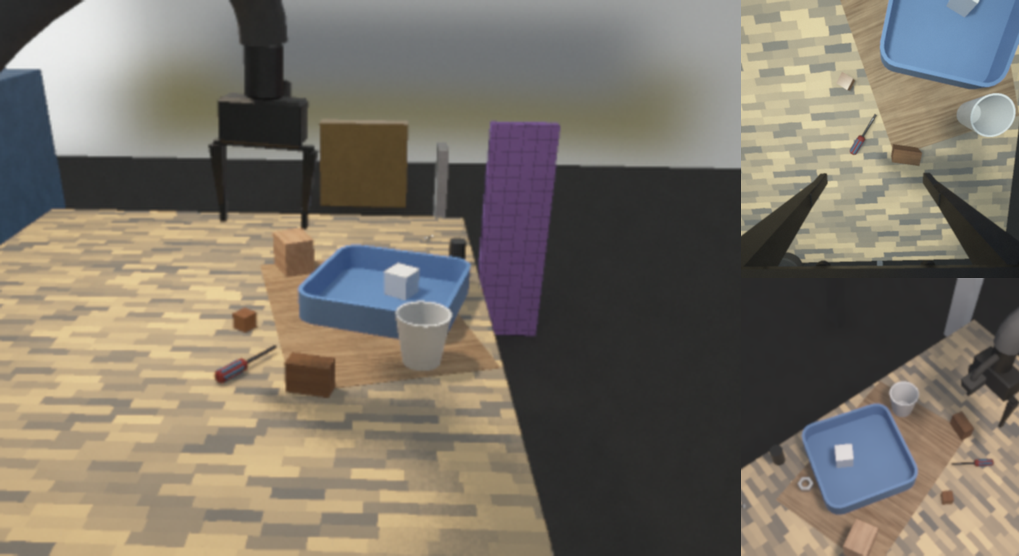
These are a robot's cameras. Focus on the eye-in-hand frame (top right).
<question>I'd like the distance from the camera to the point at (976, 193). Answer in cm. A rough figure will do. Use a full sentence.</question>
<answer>The distance from the camera to the point at (976, 193) is 39 cm.</answer>
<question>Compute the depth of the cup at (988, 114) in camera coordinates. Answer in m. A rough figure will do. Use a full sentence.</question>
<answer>From the lens, the cup at (988, 114) is about 0.33 m away.</answer>
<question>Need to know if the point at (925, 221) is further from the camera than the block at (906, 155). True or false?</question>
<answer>true</answer>
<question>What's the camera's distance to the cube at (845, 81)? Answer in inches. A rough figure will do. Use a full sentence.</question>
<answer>From where the picture was taken, the cube at (845, 81) is about 12 in away.</answer>
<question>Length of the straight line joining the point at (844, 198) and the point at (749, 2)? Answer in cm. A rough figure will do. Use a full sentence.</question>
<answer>The real-world distance between the point at (844, 198) and the point at (749, 2) is approximately 48 cm.</answer>
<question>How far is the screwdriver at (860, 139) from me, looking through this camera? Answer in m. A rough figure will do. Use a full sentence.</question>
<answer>The camera is separated from the screwdriver at (860, 139) by 0.35 m.</answer>
